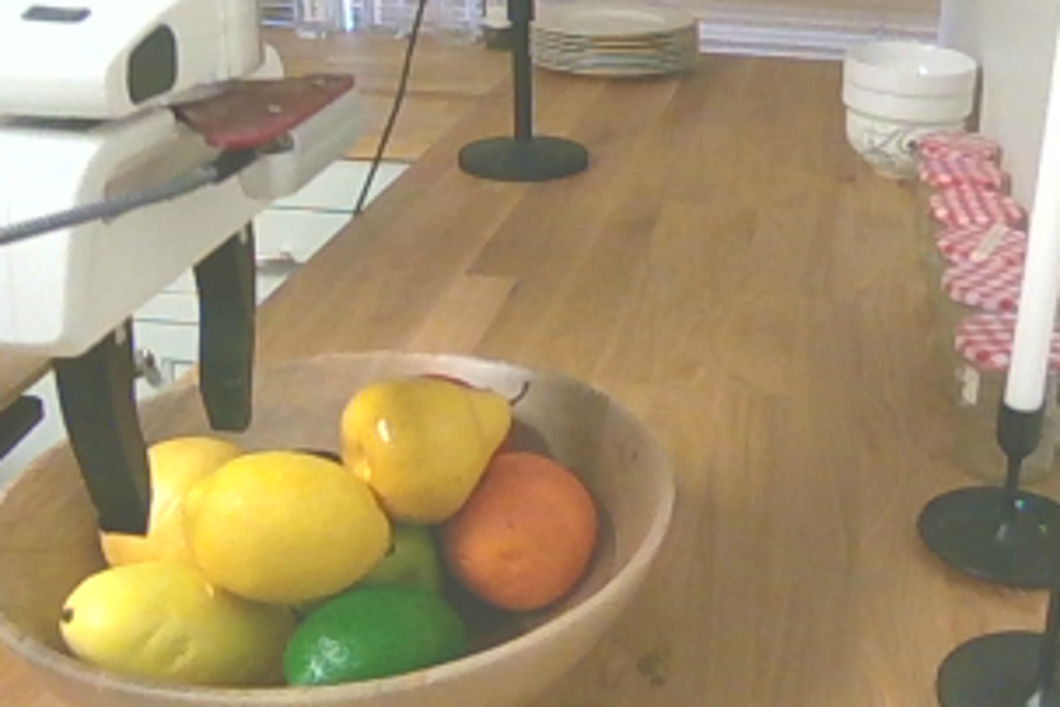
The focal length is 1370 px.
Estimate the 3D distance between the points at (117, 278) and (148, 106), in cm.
6.1
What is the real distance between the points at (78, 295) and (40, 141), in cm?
5.3
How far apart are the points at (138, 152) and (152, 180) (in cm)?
1.2
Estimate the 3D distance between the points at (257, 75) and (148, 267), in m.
0.112
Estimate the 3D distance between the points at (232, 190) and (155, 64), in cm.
10.8
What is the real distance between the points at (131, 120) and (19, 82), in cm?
3.9
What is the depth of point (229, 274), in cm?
58.7
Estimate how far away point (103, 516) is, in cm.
52.6
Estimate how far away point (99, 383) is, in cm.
49.6
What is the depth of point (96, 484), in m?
0.519
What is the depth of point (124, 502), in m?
0.522
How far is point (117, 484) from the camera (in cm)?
51.8
